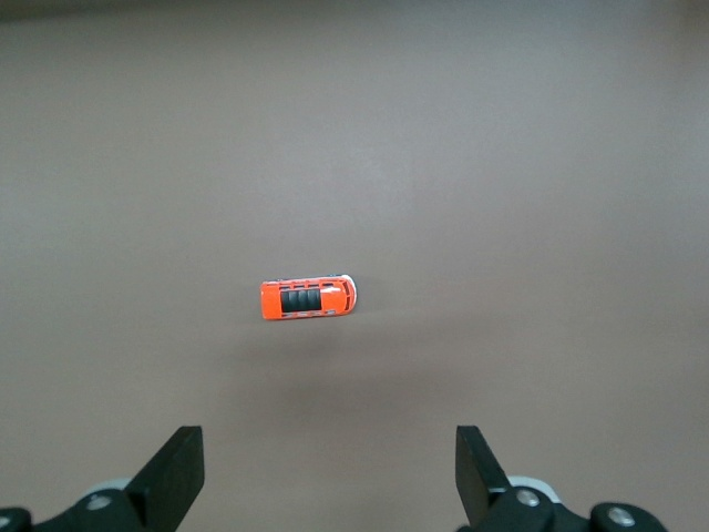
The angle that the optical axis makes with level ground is 85°.
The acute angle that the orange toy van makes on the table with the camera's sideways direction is 3°.
